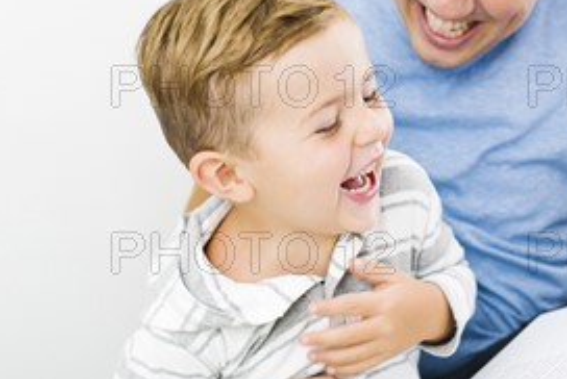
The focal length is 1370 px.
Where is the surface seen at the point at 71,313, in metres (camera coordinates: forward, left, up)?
(1.71, 0.26, -0.15)

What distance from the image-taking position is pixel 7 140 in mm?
1654

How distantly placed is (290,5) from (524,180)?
0.42m

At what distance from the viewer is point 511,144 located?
146 centimetres

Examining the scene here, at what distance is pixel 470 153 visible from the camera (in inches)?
57.1

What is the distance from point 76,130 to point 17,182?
9 cm

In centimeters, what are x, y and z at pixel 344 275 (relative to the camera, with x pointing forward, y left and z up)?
(123, -6, -8)

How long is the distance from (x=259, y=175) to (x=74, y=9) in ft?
1.80

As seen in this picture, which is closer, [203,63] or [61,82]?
[203,63]

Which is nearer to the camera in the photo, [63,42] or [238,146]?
[238,146]

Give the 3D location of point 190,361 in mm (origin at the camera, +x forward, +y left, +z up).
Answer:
(1183, 80, -148)

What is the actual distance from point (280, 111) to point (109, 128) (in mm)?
560

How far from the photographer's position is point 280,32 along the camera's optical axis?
114cm

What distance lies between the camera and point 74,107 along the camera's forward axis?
1.66 metres

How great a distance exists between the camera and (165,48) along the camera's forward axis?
3.85ft

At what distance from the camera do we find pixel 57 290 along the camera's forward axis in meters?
1.70

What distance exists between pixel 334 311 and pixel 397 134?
379 mm

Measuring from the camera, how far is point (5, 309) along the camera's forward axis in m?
1.69

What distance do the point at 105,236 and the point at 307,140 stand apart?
0.59 metres

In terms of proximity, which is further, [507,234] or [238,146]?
[507,234]

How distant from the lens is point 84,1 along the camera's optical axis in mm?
1651
